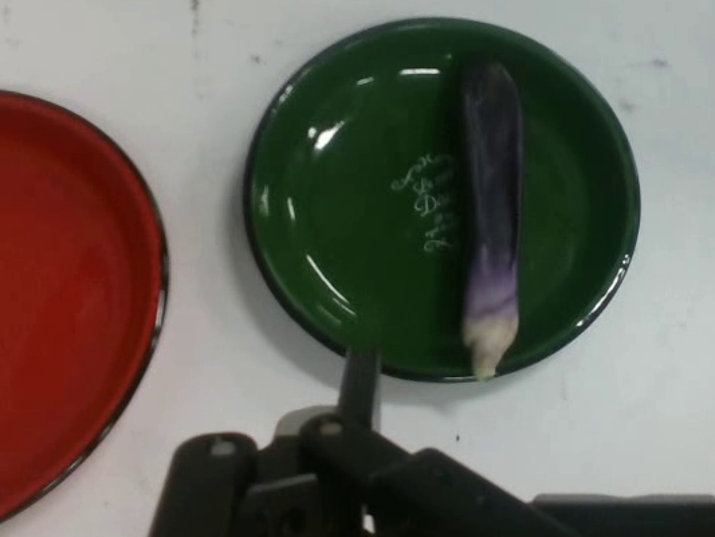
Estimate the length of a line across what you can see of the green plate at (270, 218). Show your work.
True span ~ 21.6 cm
Opposite edges: (244, 200), (639, 200)
Span in pixels = 639 - 244 = 395 px
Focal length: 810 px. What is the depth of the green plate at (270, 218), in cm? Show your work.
Distance = focal length * true span / span in pixels = 810 * 21.6 / 395 = 44.3 cm
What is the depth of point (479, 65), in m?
0.481
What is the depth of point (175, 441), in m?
0.410
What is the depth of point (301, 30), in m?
0.507
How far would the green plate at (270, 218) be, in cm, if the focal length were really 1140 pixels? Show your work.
Distance = focal length * true span / span in pixels = 1140 * 21.6 / 395 = 62.3 cm
